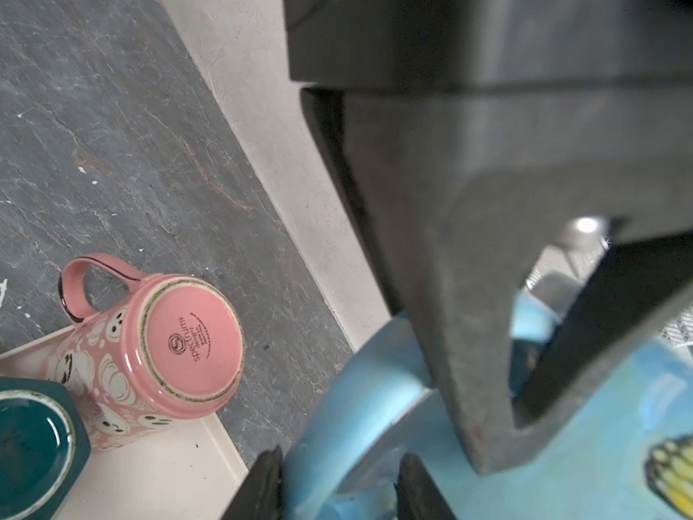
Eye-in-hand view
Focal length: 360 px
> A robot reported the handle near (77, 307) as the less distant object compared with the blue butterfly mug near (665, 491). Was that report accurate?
No
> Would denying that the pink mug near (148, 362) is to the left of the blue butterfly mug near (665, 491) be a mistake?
Yes
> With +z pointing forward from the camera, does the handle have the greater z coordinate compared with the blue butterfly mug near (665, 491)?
Yes
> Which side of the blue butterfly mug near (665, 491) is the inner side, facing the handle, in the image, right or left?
Left
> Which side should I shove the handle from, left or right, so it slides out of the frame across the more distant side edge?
Left
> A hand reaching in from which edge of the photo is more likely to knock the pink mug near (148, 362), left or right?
Left
